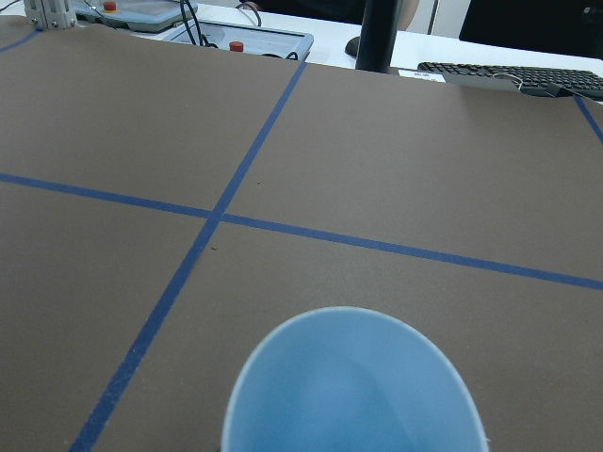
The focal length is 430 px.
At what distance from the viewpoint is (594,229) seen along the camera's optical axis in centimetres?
38.5

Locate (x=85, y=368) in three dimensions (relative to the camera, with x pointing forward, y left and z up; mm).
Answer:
(242, 121, -81)

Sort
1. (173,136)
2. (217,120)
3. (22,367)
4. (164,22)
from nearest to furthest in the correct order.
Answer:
(22,367) < (173,136) < (217,120) < (164,22)

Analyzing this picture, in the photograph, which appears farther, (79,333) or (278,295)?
(278,295)

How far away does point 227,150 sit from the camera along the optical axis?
0.44 m

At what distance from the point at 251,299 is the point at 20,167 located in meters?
0.26

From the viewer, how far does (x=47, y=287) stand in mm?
284

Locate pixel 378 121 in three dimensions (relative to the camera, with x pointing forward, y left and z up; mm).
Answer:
(515, -91, 122)

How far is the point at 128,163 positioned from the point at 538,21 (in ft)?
2.12

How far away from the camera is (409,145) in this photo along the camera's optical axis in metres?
0.48

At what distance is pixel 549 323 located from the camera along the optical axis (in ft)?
0.97

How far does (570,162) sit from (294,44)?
2.096 feet

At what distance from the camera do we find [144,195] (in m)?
0.37

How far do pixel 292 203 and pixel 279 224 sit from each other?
0.104ft

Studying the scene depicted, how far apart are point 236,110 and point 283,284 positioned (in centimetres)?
27.9

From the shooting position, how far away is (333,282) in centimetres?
30.8

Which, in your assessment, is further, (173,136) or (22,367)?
(173,136)

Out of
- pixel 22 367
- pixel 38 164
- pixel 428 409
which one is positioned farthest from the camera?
pixel 38 164

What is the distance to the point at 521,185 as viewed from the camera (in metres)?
0.43

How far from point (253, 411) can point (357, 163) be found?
12.49 inches

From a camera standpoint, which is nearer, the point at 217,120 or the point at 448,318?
the point at 448,318

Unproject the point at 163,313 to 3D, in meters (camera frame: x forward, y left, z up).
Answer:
(0.275, 0.088, -0.056)

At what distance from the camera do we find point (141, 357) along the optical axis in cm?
25.0
